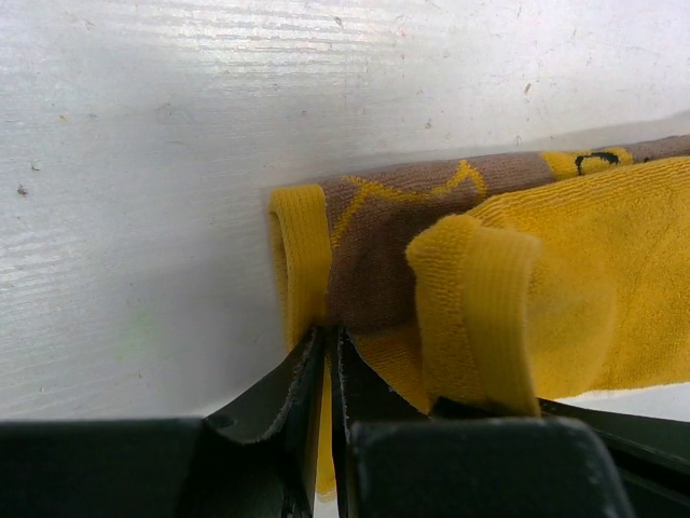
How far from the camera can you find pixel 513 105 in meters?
0.154

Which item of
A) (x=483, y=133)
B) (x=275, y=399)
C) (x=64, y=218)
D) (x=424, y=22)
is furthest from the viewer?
(x=483, y=133)

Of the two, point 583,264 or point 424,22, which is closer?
point 424,22

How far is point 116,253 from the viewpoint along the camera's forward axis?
11.6 centimetres

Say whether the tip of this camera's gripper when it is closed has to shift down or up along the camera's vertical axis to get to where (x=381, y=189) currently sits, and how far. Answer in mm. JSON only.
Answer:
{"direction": "up", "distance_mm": 48}

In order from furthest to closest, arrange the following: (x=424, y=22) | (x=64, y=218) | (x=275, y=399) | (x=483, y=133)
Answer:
1. (x=483, y=133)
2. (x=424, y=22)
3. (x=64, y=218)
4. (x=275, y=399)

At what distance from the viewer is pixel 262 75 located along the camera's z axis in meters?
0.116

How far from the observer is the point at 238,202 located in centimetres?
12.5

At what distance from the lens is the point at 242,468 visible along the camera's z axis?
1.71 inches

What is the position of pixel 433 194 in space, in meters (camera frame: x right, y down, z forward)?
(0.027, -0.023, 0.140)

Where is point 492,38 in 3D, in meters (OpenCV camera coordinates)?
(0.047, -0.076, 0.141)

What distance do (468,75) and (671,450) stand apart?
11.9cm

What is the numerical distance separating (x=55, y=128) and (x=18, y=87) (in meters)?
0.010

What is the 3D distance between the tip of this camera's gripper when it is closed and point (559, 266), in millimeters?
90

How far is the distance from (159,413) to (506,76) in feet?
0.545

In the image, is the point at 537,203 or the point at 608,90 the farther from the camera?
the point at 608,90

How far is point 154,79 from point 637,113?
0.629ft

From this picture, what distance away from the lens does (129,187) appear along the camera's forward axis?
112mm

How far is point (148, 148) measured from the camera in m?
0.110

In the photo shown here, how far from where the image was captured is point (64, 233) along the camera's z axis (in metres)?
0.109

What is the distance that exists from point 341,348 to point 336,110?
0.233 feet

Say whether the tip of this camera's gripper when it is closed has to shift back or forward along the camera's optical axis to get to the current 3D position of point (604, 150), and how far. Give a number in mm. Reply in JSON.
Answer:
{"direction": "forward", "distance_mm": 25}

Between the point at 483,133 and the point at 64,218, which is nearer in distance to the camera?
the point at 64,218

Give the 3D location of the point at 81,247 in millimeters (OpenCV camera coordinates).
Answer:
(-73, -4, 112)

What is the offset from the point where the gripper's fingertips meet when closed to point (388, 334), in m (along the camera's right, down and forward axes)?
(0.022, 0.002, 0.006)

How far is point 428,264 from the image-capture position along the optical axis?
11.0 cm

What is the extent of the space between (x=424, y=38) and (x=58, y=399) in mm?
156
